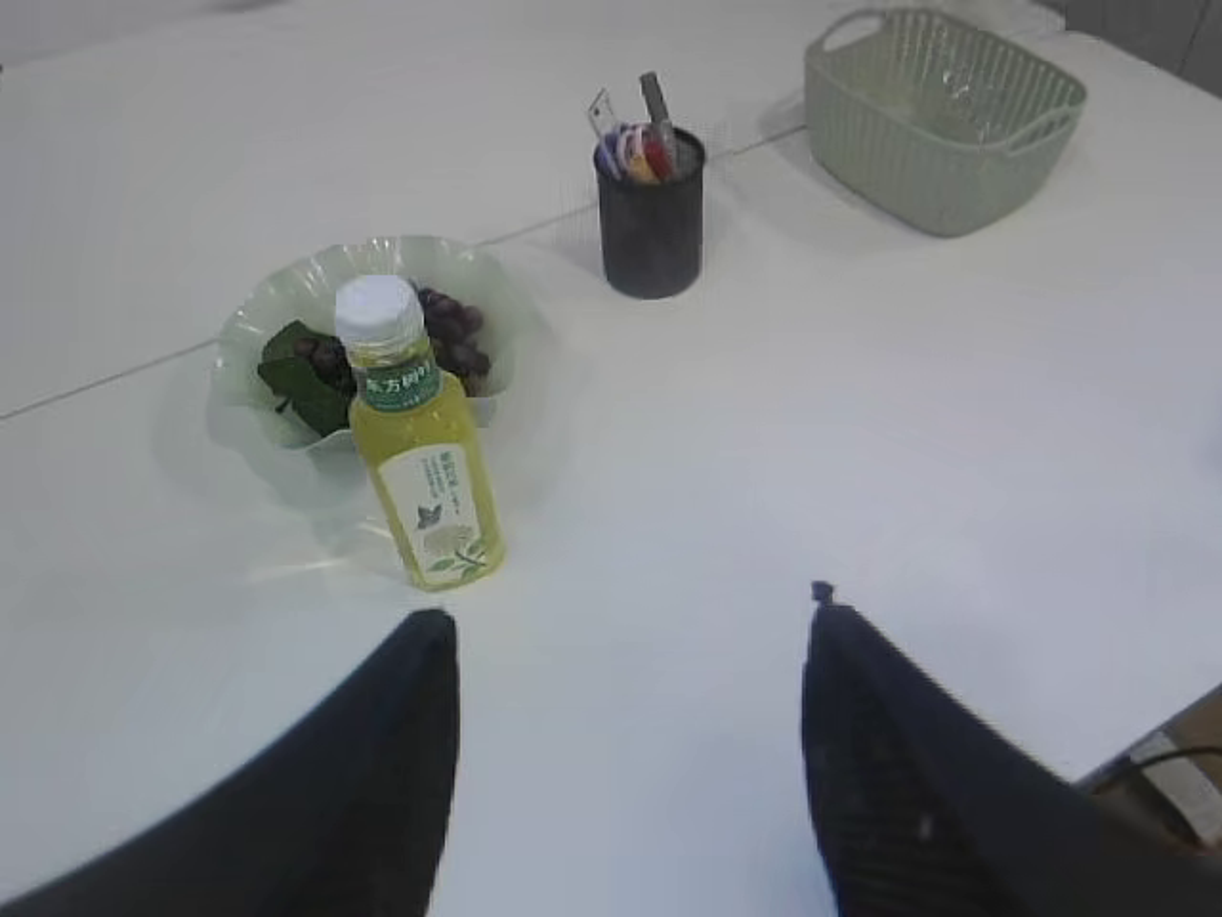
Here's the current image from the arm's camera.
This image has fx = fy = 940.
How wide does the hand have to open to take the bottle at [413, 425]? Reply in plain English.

About 6.0 cm.

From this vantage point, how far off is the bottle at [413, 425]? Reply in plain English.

Its depth is about 47.3 cm.

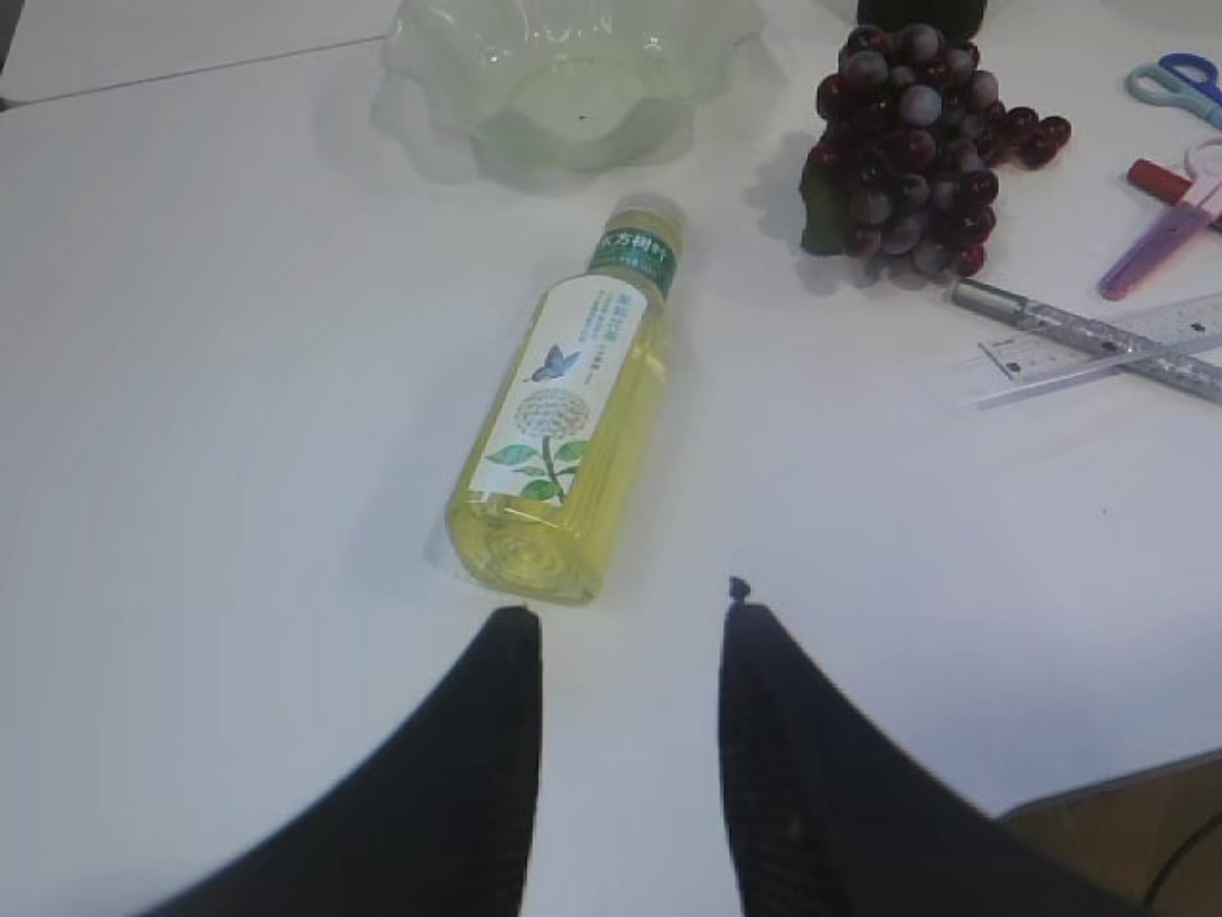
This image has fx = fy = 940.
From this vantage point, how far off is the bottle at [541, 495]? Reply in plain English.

Its depth is about 34.5 cm.

